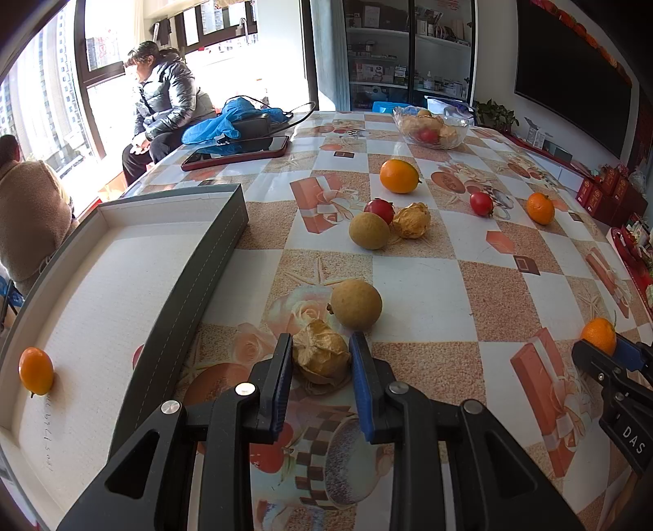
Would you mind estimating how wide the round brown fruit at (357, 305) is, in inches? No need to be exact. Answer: 1in
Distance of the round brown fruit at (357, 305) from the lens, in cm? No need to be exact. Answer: 12cm
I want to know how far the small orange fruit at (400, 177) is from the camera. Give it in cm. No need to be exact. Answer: 21cm
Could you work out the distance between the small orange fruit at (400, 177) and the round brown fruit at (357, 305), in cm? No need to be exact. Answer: 14cm
